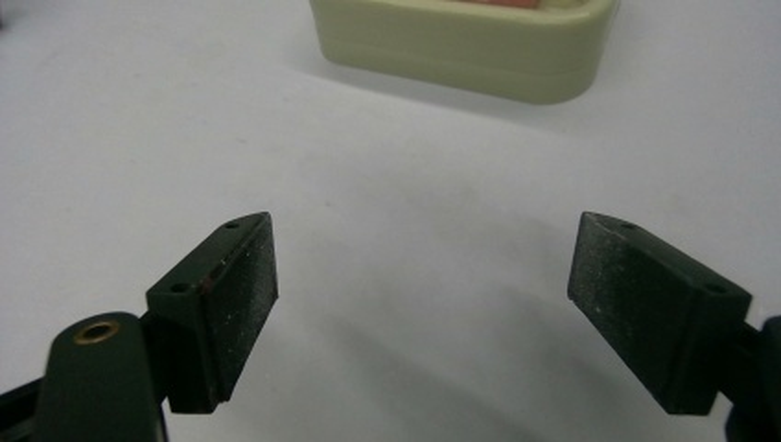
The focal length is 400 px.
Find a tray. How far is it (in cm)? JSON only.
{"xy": [461, 46], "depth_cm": 14.8}
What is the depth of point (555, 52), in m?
0.135
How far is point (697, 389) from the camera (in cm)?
6.7
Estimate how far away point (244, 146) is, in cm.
16.7
